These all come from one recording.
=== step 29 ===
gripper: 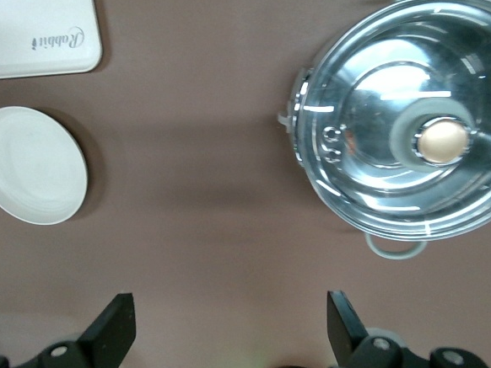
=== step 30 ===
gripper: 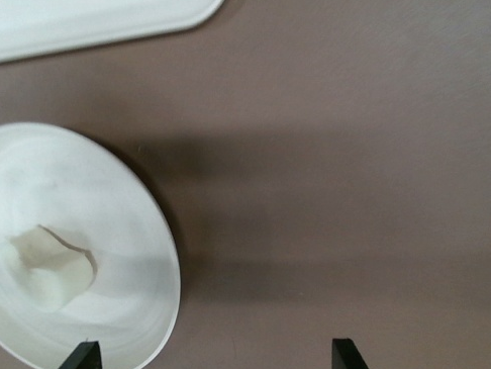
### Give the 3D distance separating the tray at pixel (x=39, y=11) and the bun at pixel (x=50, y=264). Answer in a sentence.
It's about 17 centimeters.

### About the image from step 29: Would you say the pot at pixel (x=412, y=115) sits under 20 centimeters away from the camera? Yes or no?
no

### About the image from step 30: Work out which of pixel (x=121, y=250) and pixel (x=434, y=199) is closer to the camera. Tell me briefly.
Should be pixel (x=434, y=199).

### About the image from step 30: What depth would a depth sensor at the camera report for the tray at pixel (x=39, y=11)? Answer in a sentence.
It's roughly 25 centimeters from the lens.

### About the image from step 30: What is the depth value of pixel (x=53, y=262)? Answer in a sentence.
I'd estimate 29 centimeters.

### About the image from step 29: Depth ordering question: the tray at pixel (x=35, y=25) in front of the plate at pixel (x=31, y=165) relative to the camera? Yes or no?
yes

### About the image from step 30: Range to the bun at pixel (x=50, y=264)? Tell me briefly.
29 centimeters or so.

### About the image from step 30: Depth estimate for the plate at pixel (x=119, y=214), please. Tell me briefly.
Close to 27 centimeters.

